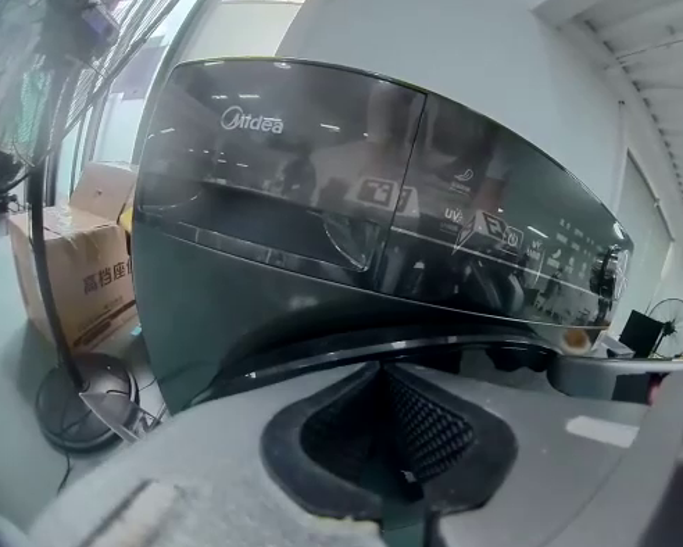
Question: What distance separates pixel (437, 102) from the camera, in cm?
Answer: Its depth is about 9.6cm.

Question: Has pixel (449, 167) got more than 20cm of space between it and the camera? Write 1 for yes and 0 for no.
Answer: 0

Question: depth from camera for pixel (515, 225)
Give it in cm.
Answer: That's 11.2cm.

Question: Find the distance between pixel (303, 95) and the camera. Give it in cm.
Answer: Estimated at 10.2cm.

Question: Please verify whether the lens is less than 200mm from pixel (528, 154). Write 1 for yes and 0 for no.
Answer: 1

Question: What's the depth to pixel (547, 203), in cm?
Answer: About 10.6cm from the camera.

